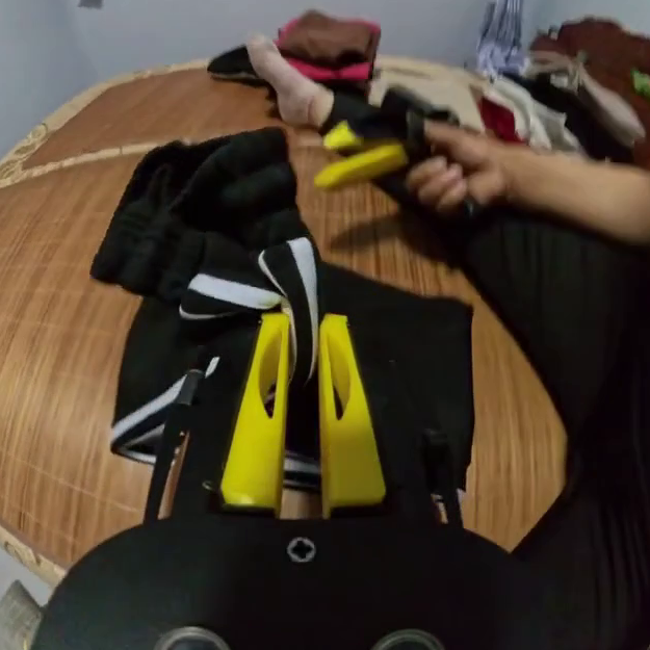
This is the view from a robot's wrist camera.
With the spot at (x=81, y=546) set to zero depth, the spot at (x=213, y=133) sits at forty centimetres.
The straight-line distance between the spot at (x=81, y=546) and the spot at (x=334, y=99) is ninety-one centimetres.
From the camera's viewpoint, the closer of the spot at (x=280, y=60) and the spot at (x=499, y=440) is the spot at (x=499, y=440).
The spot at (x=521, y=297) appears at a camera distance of thirty-eight centimetres.
